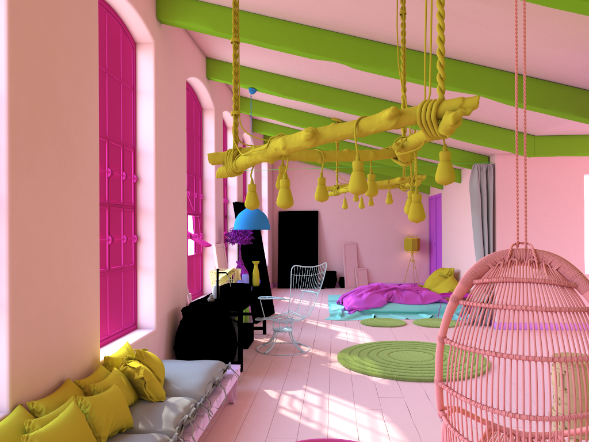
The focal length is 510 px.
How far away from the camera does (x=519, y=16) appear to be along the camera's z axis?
3814mm

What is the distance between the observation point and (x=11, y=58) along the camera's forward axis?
112 inches

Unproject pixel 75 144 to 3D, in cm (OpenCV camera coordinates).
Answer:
(-152, -57, 354)

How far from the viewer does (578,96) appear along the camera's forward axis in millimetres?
4848

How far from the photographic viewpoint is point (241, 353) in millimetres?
6095

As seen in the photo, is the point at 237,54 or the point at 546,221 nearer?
the point at 237,54

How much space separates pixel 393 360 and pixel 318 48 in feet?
12.5

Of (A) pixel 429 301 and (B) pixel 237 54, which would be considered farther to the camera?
(A) pixel 429 301

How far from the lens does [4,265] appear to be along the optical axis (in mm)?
2815

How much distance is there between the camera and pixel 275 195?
586 inches

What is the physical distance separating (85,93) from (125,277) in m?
1.90

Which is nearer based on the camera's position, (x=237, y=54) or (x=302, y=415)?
(x=237, y=54)

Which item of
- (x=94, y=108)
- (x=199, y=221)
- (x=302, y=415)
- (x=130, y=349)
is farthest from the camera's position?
(x=199, y=221)

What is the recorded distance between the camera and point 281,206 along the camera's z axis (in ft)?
9.70

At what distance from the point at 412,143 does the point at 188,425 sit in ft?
8.14

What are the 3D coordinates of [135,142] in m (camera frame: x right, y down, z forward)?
(-1.60, -0.85, 5.12)

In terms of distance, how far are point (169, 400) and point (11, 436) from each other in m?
1.22

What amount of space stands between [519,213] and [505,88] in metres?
4.14

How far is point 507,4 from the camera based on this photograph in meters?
3.68

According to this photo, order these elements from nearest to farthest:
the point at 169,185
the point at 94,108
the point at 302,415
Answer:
the point at 94,108, the point at 302,415, the point at 169,185

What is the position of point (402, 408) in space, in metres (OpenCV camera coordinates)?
(1.02, 1.72, 4.83)

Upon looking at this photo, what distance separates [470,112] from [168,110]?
3922mm

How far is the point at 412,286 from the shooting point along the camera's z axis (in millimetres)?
11244
